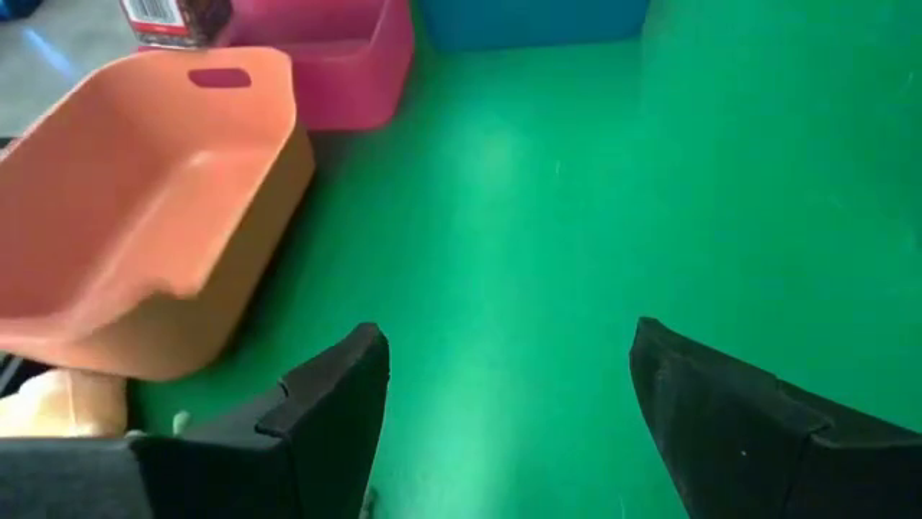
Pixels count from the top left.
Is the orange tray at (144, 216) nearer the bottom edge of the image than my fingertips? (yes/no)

no

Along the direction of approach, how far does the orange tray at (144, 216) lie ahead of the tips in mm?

224 millimetres

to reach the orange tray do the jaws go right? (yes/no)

no

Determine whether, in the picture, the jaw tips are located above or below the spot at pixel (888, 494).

above

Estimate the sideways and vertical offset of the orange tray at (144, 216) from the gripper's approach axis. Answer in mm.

left 239 millimetres, down 25 millimetres

